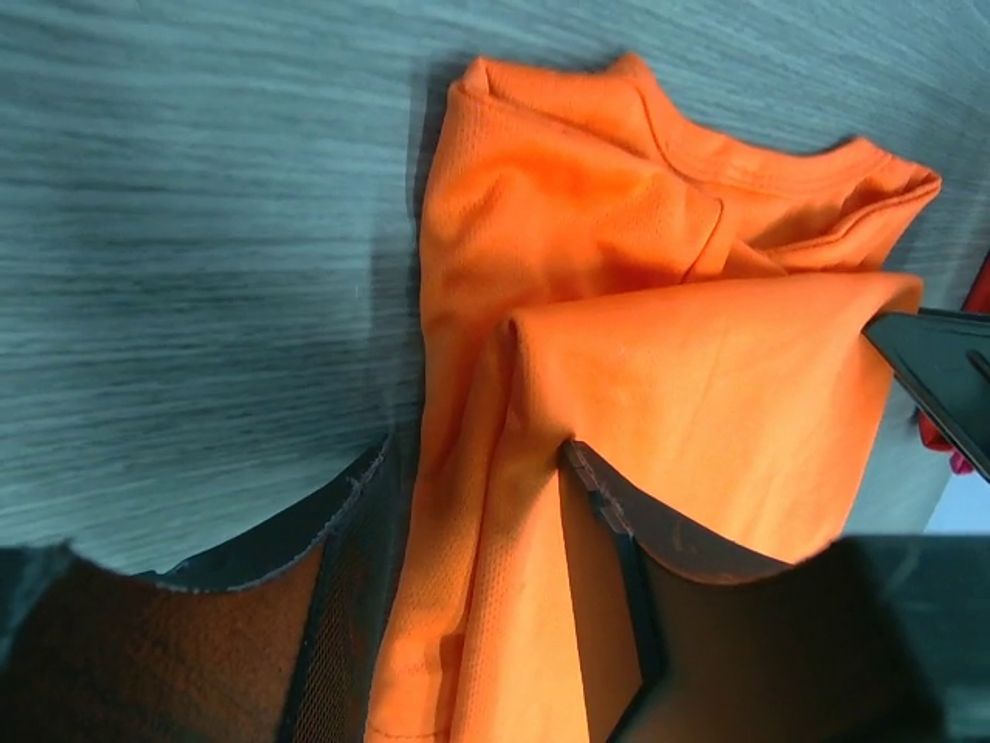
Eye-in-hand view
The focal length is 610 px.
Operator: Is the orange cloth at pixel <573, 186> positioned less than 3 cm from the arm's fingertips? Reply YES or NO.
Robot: NO
